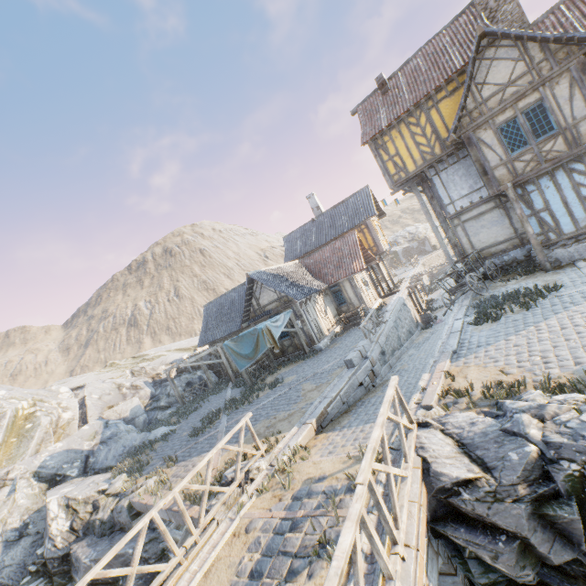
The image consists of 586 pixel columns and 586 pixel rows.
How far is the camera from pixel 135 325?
260ft

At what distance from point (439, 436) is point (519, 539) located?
1644 mm

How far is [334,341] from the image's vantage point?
19.0 metres

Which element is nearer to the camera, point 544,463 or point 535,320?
point 544,463

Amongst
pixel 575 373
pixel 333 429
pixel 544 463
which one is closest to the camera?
pixel 544 463

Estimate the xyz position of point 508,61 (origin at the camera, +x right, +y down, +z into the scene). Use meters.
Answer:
(8.50, -9.12, 11.55)

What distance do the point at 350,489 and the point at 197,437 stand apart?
9.76m

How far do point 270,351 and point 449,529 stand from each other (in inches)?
623

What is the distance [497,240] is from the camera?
1533 cm

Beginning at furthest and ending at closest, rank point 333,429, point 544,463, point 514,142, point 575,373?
1. point 514,142
2. point 333,429
3. point 575,373
4. point 544,463

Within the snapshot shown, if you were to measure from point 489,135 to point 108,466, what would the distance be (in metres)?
23.3

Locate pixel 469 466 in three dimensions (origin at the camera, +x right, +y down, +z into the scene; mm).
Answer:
(2907, 2861, 4832)

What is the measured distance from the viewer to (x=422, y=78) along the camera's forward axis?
604 inches

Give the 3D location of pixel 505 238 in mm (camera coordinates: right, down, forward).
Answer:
(10978, -2809, 15109)

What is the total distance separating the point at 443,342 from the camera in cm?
1028

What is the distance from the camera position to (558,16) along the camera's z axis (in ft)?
40.0

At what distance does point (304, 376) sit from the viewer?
14367 millimetres

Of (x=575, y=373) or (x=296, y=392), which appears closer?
(x=575, y=373)

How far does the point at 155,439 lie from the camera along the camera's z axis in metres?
15.3

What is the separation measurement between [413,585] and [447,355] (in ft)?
21.0

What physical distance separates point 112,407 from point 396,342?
20.2 metres

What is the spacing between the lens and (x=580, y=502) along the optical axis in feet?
14.0

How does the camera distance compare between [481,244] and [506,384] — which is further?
[481,244]
